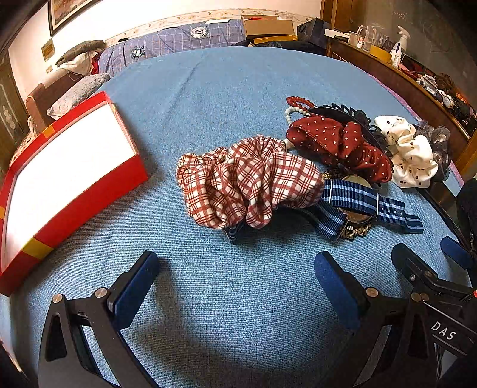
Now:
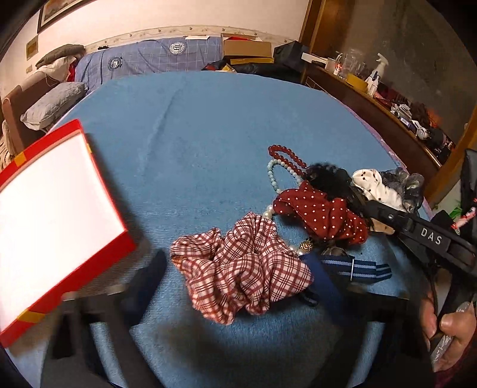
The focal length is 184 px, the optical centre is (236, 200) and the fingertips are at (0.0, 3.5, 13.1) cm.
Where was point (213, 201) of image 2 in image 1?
[228, 138]
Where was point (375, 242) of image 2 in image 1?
[403, 193]
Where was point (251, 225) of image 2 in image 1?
[258, 140]
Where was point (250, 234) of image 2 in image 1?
[255, 145]
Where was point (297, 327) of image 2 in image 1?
[312, 266]
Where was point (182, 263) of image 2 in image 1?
[184, 172]
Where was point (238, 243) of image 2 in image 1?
[240, 150]
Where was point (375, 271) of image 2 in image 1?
[405, 216]
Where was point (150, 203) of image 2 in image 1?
[166, 143]
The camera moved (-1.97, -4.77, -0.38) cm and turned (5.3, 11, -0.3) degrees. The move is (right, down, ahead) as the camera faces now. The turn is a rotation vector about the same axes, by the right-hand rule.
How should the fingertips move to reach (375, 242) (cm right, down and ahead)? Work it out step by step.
Same point in image 1: (403, 193)
Lens distortion: too large to triangulate
Depth by eye ≈ 18.2 cm
Right of the camera ≈ 17.8 cm
Down from the camera ≈ 5.4 cm
From the fingertips = (right, down, depth) − fingertips = (17.8, 5.4, 18.2) − (0.0, 3.5, 13.1) = (17.8, 1.9, 5.1) cm
Between the fingers? no
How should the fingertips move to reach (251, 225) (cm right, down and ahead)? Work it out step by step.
Same point in image 1: (258, 140)
Lens distortion: small
Without the rotation = (258, 140) rotated by (-5.3, -11, 0.3) degrees = (223, 159)
Shift in y = 159 − 225 = -66 px
Pixels from centre = 159 − 200 = -41 px
Depth = (focal length × move down − pixels from centre × move ahead) / shift = (184 × (-4.77) − (-41) × (-0.38)) / (-66) = (-877.68 − 15.58) / (-66) = -893.26 / (-66) = 13.5 cm
Right of the camera = (x − centre x) × depth / focal length = (251 − 236) × 13.5 / 184 = 1.1 cm
Down from the camera = (y − centre y) × depth / focal length = (225 − 200) × 13.5 / 184 = 1.8 cm
From the fingertips = (right, down, depth) − fingertips = (1.1, 1.8, 13.5) − (0.0, 3.5, 13.1) = (1.1, -1.7, 0.4) cm
Between the fingers? maybe
